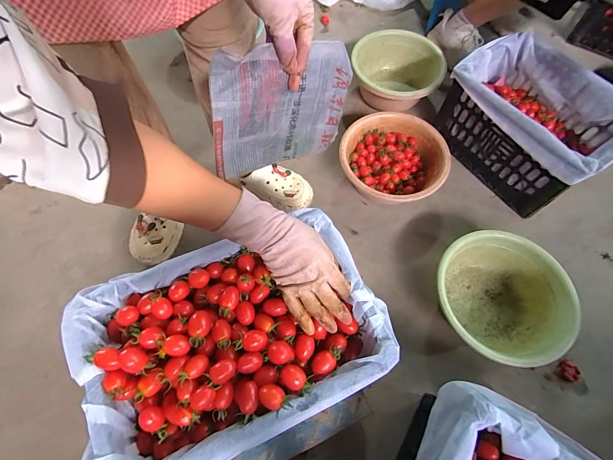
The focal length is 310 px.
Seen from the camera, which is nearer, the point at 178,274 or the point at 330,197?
the point at 178,274

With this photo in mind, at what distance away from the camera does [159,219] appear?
71.2 centimetres

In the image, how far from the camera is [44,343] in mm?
651

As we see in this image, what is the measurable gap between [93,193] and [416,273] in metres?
0.657

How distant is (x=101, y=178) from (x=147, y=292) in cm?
22.7

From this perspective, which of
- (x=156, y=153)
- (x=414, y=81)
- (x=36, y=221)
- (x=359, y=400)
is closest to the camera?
(x=156, y=153)

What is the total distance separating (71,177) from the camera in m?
0.237

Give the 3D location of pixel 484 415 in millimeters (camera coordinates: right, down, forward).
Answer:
(241, 251, 415)

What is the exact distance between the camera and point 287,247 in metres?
0.389

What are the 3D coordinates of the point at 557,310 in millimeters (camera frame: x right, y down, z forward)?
(509, 163, 621)

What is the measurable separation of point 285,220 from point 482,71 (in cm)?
71.7

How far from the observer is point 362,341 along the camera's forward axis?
437 millimetres

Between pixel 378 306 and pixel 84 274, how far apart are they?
0.680 metres

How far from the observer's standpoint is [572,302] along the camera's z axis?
0.600m

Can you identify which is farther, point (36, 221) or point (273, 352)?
point (36, 221)

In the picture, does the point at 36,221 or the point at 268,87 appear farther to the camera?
the point at 36,221

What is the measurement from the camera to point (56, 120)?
0.214 meters

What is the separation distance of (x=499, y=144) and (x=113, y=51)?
82.6 centimetres

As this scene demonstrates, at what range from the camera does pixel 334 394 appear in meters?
0.372

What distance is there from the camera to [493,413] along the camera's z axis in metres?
0.424

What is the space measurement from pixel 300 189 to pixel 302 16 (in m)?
0.423

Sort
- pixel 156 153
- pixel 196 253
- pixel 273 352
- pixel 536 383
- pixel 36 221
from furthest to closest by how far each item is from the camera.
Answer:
pixel 36 221 > pixel 536 383 > pixel 196 253 > pixel 273 352 > pixel 156 153

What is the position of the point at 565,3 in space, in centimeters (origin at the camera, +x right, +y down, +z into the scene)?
(67.6, -59.2, 80.2)
